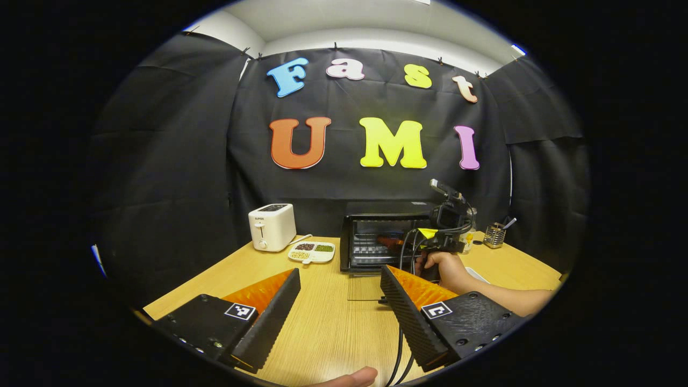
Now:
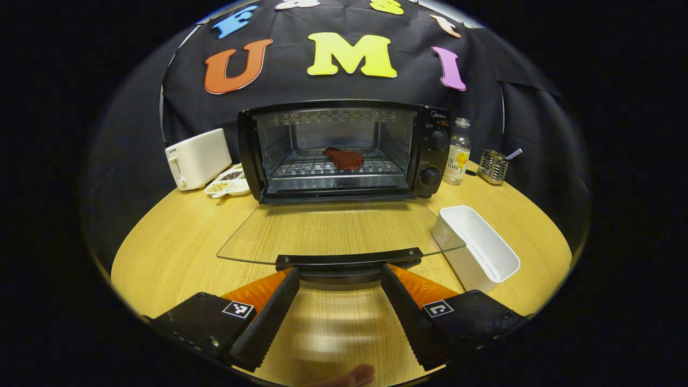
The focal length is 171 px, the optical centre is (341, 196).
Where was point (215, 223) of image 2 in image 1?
[309, 281]
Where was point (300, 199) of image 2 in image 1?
[373, 269]
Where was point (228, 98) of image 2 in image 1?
[293, 174]
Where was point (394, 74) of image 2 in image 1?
[425, 164]
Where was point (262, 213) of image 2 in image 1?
[345, 276]
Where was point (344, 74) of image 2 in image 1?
[388, 166]
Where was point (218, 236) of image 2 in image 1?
[316, 290]
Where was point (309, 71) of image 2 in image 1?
[362, 162]
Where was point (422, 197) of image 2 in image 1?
hidden
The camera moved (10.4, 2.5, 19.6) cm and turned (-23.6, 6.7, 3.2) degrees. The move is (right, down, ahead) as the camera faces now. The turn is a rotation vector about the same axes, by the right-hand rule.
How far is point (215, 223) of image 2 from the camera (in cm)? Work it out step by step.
Match in image 1: (309, 281)
Lens distortion: too large to triangulate
Depth ≈ 24.3 cm
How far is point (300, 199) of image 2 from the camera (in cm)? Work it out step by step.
Match in image 1: (373, 269)
Lens distortion: too large to triangulate
Depth ≈ 26.8 cm
